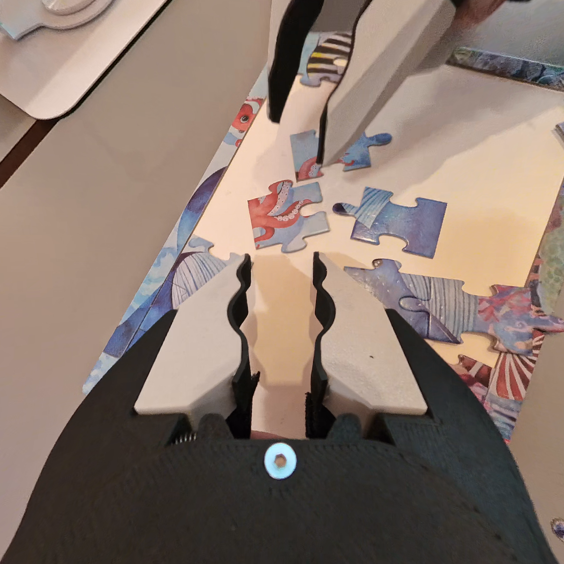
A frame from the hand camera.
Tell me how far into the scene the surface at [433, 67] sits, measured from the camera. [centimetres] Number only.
11.4
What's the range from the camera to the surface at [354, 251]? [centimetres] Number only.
15.2
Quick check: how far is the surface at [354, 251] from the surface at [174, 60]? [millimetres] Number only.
210
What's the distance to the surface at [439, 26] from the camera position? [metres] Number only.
0.081
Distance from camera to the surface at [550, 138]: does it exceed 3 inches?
Yes
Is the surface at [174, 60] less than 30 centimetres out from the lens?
Yes
